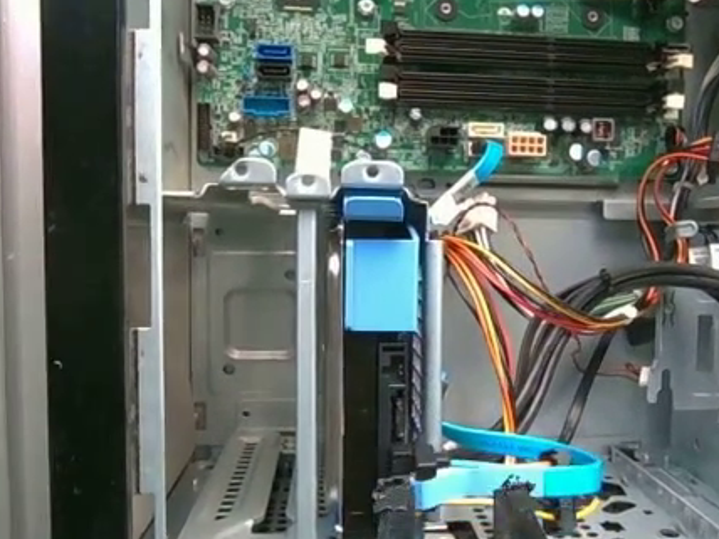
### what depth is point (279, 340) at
34.6 cm

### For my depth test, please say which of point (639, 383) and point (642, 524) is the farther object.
point (639, 383)

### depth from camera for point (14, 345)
34.4 cm

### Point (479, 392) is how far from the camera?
35.1 cm

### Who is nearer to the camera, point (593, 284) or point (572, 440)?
point (593, 284)

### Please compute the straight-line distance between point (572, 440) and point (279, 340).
16.7 cm

